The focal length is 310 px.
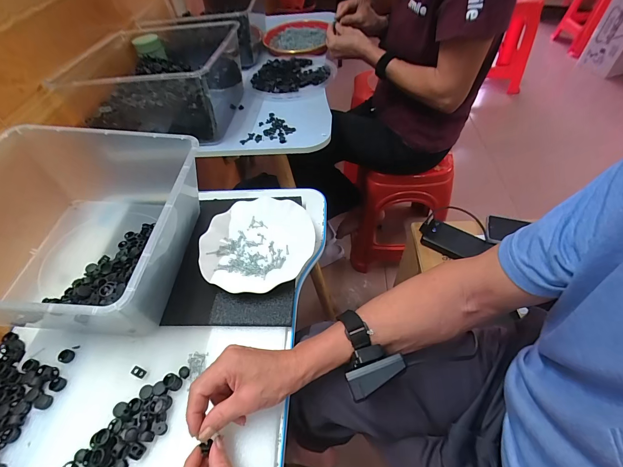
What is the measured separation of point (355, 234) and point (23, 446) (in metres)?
1.016

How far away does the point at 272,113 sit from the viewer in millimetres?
687

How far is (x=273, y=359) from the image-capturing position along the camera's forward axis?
35.3cm

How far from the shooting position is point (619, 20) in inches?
72.13

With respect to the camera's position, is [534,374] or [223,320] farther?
[223,320]

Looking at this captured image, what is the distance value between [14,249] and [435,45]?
0.832 m

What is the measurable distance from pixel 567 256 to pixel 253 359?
0.321m

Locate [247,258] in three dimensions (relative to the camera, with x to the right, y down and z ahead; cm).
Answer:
(-10.4, 4.1, 49.4)

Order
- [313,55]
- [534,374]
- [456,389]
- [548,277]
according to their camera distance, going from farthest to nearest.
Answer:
1. [313,55]
2. [456,389]
3. [534,374]
4. [548,277]

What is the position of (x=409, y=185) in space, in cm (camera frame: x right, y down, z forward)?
(29.0, -14.2, 90.3)

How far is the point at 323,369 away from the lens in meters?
0.359

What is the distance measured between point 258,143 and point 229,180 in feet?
2.651

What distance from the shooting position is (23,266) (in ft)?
1.643

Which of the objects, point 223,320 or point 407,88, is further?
point 407,88

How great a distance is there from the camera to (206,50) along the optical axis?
843mm

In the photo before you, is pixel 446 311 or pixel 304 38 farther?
pixel 304 38

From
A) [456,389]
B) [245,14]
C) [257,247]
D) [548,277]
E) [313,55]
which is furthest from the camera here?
[313,55]

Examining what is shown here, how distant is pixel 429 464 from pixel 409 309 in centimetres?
22.0

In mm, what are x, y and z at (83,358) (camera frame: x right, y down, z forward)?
(-318, 174, 427)

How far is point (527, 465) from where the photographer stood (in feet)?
0.961

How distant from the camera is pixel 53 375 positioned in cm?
41.0

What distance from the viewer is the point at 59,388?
1.320 ft

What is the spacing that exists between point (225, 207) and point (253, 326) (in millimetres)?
250
